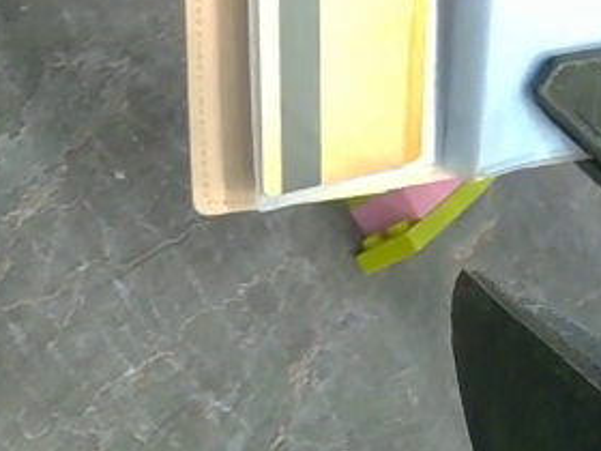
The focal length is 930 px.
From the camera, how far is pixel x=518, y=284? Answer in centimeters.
About 52.4 cm

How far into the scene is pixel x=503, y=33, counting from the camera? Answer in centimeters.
About 25.8 cm

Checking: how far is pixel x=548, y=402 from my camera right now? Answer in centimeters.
About 11.1 cm

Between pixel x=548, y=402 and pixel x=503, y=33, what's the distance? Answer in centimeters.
About 16.6 cm

